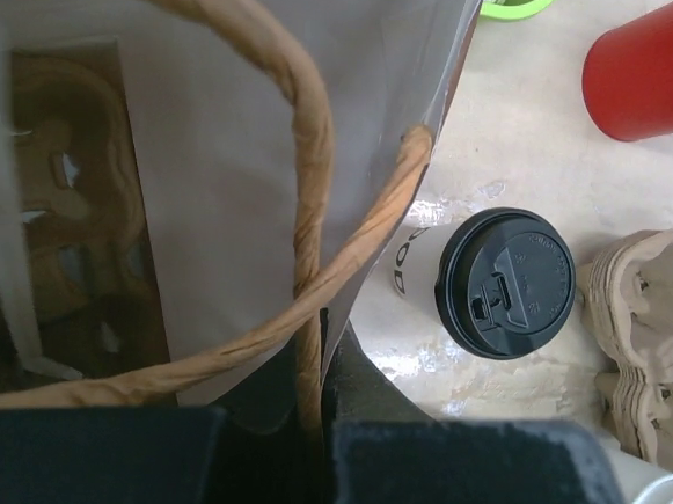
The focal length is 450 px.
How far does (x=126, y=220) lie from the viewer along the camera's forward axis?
283 mm

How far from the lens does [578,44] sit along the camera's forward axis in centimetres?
39.6

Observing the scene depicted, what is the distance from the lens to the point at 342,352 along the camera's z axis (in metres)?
0.104

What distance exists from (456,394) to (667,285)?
0.693 feet

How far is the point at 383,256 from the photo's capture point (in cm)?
35.5

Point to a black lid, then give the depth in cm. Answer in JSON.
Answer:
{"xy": [504, 283], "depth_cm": 25.0}

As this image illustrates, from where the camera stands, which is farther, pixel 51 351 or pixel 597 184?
pixel 597 184

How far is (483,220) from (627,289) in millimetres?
239

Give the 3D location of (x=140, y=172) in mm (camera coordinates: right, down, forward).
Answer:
(-118, -48, 276)

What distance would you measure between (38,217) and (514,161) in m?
0.353

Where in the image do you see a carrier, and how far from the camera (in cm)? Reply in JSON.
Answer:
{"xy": [58, 196], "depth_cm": 26.9}

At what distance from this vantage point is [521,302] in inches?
10.03

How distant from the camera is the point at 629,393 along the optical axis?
1.196 feet

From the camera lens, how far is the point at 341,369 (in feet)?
0.310

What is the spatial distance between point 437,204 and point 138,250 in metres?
0.224

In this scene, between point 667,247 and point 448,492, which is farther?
point 667,247

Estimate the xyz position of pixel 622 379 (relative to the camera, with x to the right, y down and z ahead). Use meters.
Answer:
(0.246, 0.110, 0.376)

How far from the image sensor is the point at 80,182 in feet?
0.893

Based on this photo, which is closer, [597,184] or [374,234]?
[374,234]
